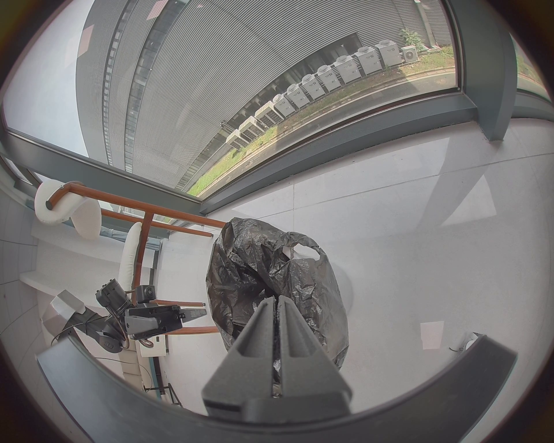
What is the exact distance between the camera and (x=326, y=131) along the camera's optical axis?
453 millimetres

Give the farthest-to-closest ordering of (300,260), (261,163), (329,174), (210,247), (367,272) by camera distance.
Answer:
(210,247) > (261,163) > (329,174) > (367,272) > (300,260)

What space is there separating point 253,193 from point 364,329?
26.19 inches

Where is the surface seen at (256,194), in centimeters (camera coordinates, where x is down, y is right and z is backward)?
(-13.0, -8.8, -68.8)

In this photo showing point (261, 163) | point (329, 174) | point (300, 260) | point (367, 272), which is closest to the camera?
point (300, 260)

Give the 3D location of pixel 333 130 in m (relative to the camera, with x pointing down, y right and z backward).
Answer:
(-0.308, 0.195, -0.435)

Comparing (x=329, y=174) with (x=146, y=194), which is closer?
(x=329, y=174)

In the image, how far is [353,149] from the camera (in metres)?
0.404

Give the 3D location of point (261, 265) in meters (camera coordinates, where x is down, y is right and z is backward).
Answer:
(0.054, -0.017, -0.183)

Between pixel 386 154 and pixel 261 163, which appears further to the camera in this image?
pixel 261 163

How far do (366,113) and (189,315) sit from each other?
27.25 inches

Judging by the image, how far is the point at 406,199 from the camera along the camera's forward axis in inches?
11.37

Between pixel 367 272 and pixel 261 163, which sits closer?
pixel 367 272

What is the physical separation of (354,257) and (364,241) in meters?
0.047

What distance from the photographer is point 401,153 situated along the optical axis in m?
0.312

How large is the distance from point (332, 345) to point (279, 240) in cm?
12.9

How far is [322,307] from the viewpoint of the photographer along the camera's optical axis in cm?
12.7

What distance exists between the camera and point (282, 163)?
1.820 feet

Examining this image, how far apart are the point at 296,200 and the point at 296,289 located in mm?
408

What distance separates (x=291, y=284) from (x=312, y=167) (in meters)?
0.462

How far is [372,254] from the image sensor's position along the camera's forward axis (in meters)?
0.318

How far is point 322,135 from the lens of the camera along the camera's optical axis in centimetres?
46.2

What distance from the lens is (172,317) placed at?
0.203 m
